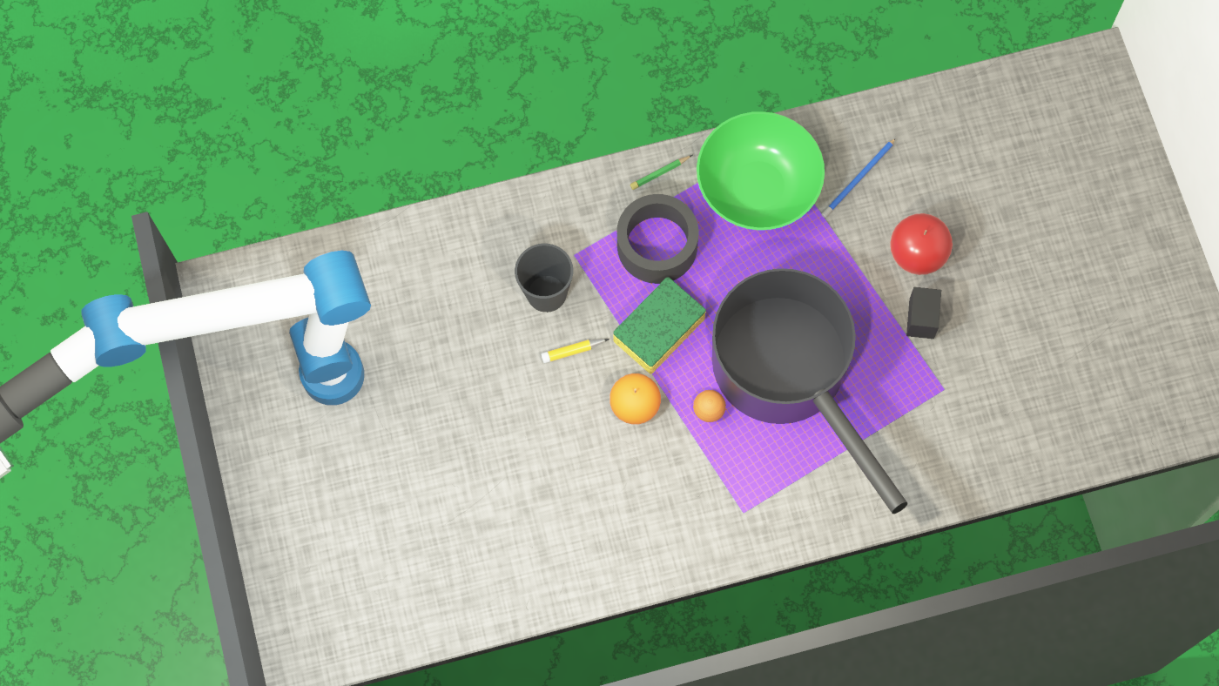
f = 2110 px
What's the depth of the sponge at x=659, y=325 in this frame (m)? Leave out the unit. 2.58
depth from camera for the surface at x=762, y=104
Use m. Leave out the unit. 3.70
1.3 meters — is the bowl at x=760, y=171 closer than that to the camera? Answer yes or no. No
Give me the direct distance from the bowl at x=760, y=171 to the ball at x=709, y=406. Use m. Leave out the unit. 0.33
What depth does the camera see the pen at x=858, y=178 at (m)? Leave out the unit. 2.67
please estimate depth for the surface at x=92, y=655
Use m. Leave out the unit. 3.42
Estimate how far the sponge at x=659, y=325 lies from the pen at x=858, y=178 in the physical scene. Use m. Leave out the unit. 0.33
